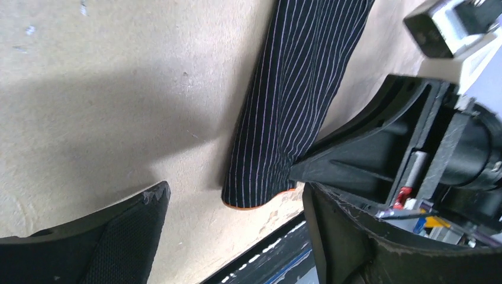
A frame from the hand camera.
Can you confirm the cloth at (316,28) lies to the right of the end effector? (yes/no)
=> Yes
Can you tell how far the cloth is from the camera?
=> The depth of the cloth is 6.9 inches.
